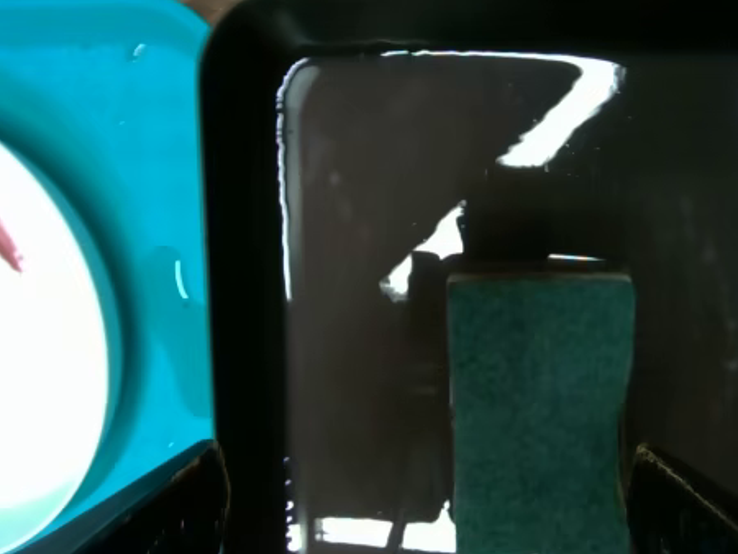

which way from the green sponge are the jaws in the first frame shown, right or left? left
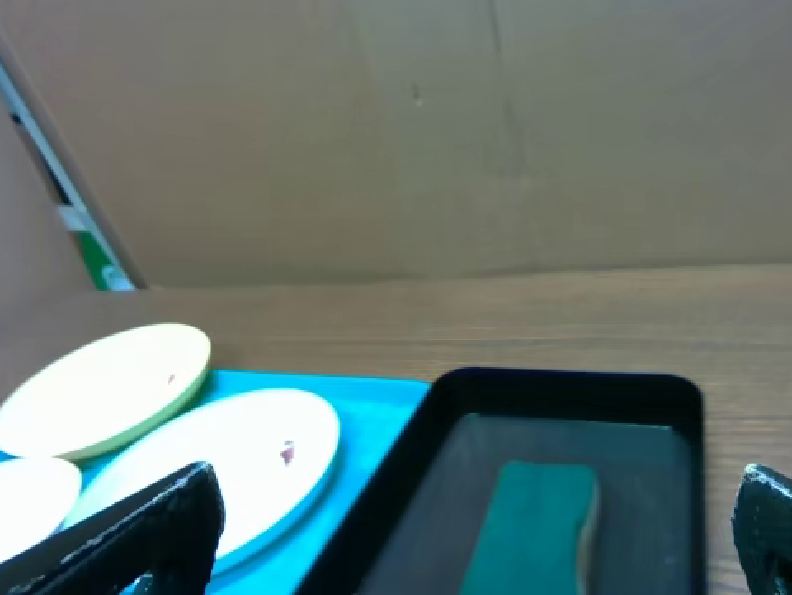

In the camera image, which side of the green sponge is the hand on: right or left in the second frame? left
